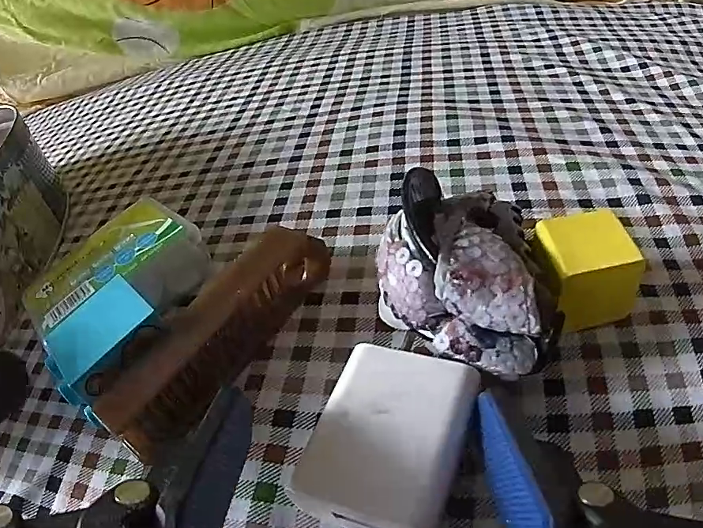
**Question:** What's the depth to the brown comb?
**Answer:** Around 143 mm.

**Question:** Based on this photo, what's the distance between the brown comb located at (212,339) and the white charger block located at (378,464)?
**Answer:** Around 66 mm.

**Question:** Out of the white charger block and the yellow cube, which one is the farther away?
**Answer:** The yellow cube.

**Question:** How wide must the gripper open to fit around the brown comb?
**Answer:** Around 27 mm.

